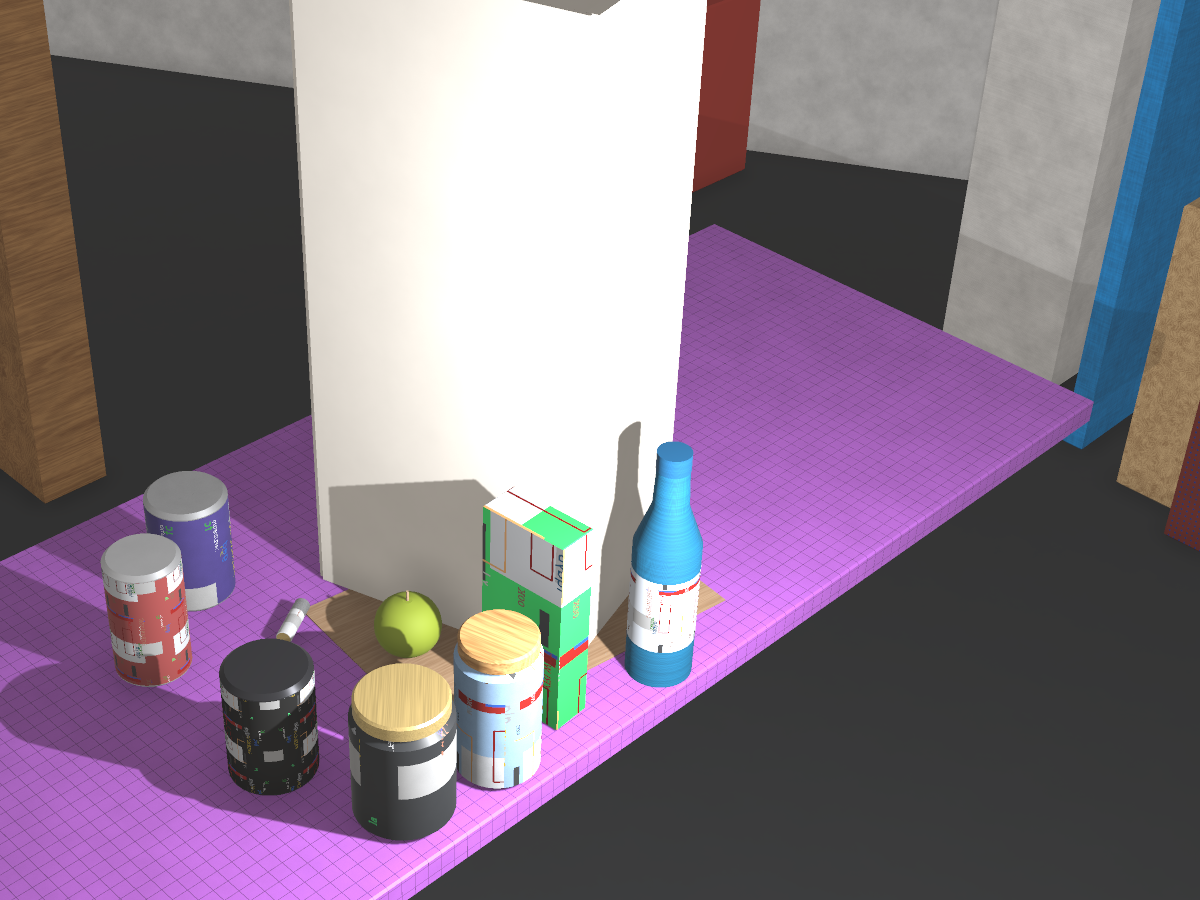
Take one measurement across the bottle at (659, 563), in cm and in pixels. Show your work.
Physical size: about 5.9 cm
Edges: (631, 562), (700, 566)
Size in the image = sqrt((700 - 631)^2 + (566 - 562)^2) = 69 px
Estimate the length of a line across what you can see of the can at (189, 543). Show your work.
Physical size: about 12.7 cm
Edges: (182, 471), (196, 610)
Size in the image = sqrt((196 - 182)^2 + (610 - 471)^2) = 140 px
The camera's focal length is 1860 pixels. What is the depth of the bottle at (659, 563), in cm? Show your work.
Depth = focal length * physical size / size in the image = 1860 * 5.9 / 69 = 159.0 cm
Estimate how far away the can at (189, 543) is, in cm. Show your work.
Depth = focal length * physical size / size in the image = 1860 * 12.7 / 140 = 168.7 cm
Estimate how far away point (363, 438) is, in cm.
161.3
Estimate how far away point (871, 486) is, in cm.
189.3
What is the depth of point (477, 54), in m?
1.359
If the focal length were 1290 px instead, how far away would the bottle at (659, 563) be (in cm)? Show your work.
Depth = focal length * physical size / size in the image = 1290 * 5.9 / 69 = 110.3 cm
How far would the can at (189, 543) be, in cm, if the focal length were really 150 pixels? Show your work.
Depth = focal length * physical size / size in the image = 150 * 12.7 / 140 = 13.6 cm
